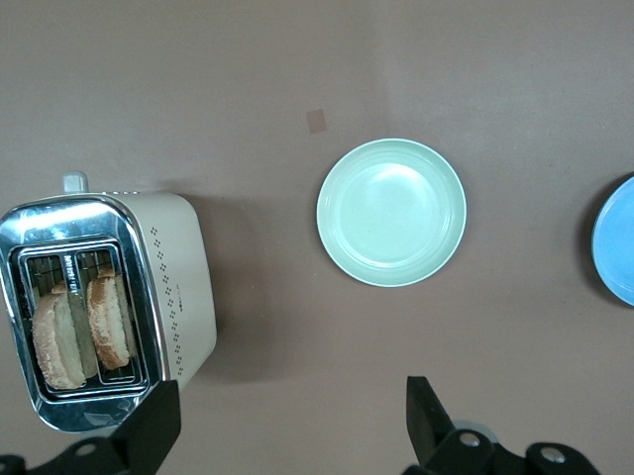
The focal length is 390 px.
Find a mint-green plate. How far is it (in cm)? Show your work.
Pixel: (390, 203)
Edges: (317, 212), (466, 212)
Span in the image = 466 - 317 = 149 px
True span ≈ 20.1 cm
Distance = focal length · true span / span in the image = 390 · 20.1 / 149 = 52.6 cm
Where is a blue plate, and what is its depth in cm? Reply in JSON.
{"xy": [612, 235], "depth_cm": 52.0}
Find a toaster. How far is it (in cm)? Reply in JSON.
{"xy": [73, 235], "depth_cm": 37.1}
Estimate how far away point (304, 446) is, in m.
0.593
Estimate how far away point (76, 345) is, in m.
0.381
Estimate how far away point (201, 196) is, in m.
0.545
